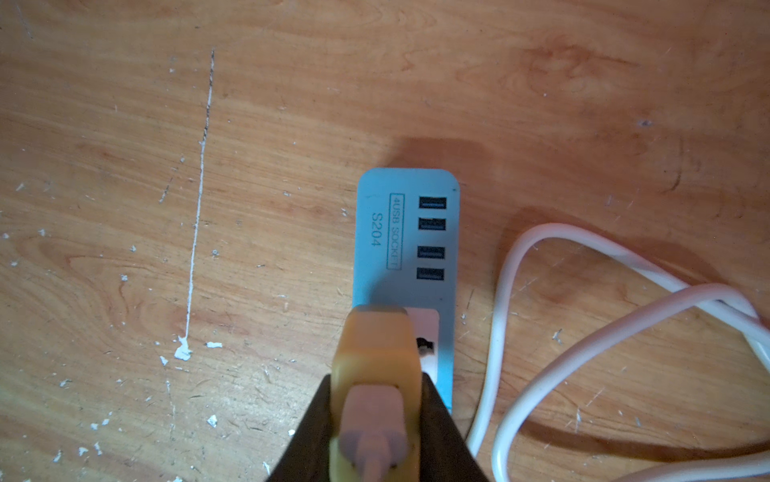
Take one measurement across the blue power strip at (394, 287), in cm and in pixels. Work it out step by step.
Physical size ≈ 4.8 cm
Opposite edges: (353, 286), (455, 290)
Apparent size = sqrt((455 - 353)^2 + (290 - 286)^2) = 102 px
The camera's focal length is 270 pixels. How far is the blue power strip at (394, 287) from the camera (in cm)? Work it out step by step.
Depth = focal length * physical size / apparent size = 270 * 4.8 / 102 = 12.7 cm
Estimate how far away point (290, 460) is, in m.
0.061
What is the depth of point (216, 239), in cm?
16.9
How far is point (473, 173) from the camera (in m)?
0.156
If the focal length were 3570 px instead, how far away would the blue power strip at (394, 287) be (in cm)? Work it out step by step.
Depth = focal length * physical size / apparent size = 3570 * 4.8 / 102 = 168.0 cm
